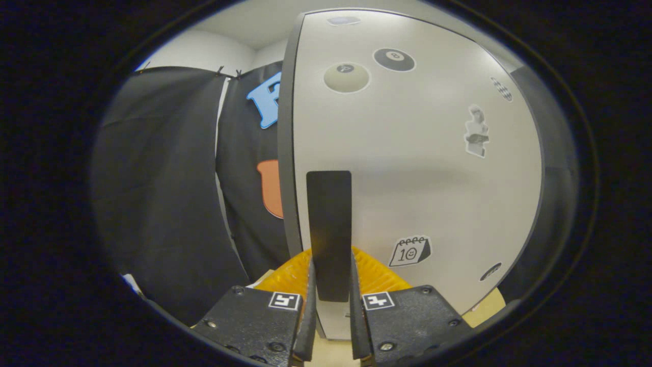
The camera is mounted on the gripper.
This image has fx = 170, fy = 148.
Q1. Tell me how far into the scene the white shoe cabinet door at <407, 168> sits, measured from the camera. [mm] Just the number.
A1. 134

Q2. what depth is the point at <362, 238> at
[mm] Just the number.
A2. 152

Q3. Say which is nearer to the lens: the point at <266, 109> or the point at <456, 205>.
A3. point at <456, 205>

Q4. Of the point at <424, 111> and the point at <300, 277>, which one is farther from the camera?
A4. point at <424, 111>

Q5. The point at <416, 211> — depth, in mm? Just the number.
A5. 141

